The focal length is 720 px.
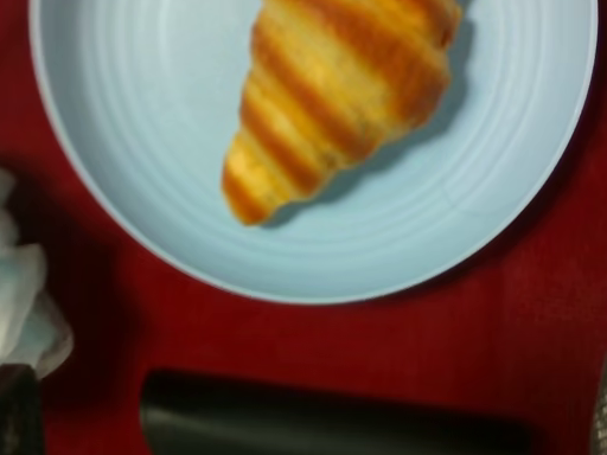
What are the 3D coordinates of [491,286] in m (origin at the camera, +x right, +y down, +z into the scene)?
(0.087, 0.027, 0.337)

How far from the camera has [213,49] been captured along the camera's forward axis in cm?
31.9

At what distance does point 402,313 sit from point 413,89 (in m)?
0.113

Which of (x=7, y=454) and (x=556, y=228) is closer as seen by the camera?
(x=7, y=454)

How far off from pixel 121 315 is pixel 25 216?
0.065m

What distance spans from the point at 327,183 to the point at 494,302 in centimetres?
10.1

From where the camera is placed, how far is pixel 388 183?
12.82 inches

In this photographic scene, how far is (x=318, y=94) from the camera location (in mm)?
274

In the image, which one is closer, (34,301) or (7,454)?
(7,454)

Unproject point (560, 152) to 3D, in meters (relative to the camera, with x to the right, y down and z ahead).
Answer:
(0.102, -0.030, 0.292)

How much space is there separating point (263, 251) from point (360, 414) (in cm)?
8.6

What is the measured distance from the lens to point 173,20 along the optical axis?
0.317 m

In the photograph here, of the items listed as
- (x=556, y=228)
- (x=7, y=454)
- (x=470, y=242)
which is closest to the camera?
(x=7, y=454)

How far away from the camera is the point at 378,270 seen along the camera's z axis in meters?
0.317

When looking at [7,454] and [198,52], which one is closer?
[7,454]

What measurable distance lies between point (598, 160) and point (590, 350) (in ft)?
0.289

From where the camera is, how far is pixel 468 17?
0.309 meters

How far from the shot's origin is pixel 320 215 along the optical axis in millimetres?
330

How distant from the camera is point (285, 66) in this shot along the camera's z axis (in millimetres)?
276

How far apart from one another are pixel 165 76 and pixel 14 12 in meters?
0.073

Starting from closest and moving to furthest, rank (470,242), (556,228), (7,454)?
(7,454)
(470,242)
(556,228)

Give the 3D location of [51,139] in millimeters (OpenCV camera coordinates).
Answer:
(-117, -41, 335)

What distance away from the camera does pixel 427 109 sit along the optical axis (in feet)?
0.951
